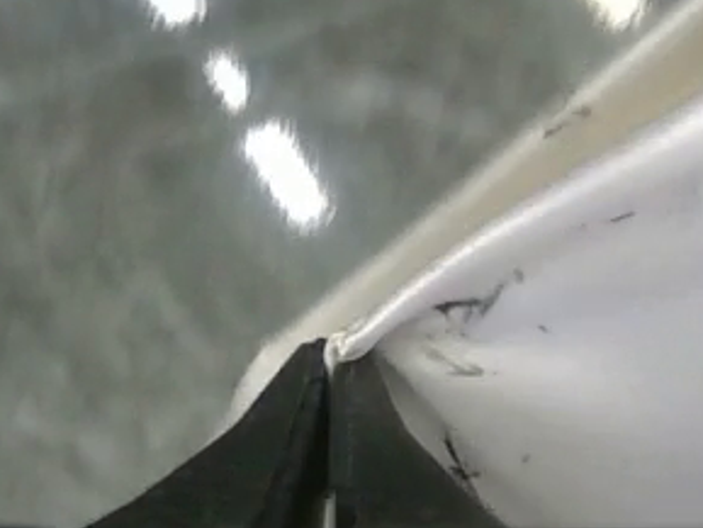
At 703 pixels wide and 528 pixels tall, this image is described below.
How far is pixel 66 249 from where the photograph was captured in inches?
13.22

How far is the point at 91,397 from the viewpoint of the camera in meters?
0.34

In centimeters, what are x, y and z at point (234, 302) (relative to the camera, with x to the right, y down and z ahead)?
(-3.9, 1.3, 32.3)

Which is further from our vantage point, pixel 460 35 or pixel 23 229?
pixel 23 229

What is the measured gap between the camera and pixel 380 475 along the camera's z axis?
0.09 meters

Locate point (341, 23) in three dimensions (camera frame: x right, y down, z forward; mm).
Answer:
(-3, -75, 299)

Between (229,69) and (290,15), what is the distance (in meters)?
0.03

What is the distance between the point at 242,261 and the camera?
0.32m

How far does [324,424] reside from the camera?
0.11 metres

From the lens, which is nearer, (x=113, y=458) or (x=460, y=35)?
(x=460, y=35)

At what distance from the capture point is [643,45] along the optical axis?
277 millimetres

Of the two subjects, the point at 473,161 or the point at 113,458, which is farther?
the point at 113,458

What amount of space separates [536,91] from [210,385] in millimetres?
147

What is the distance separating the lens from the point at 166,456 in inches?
13.35

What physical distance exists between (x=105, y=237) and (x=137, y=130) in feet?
0.13

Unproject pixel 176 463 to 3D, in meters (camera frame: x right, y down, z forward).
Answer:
(-0.061, 0.070, 0.339)

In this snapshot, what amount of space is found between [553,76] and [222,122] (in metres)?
0.11

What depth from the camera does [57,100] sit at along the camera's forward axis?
0.33 metres

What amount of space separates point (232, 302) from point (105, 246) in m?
0.05

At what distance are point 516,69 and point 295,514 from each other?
226 mm

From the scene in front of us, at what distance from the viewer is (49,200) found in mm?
334
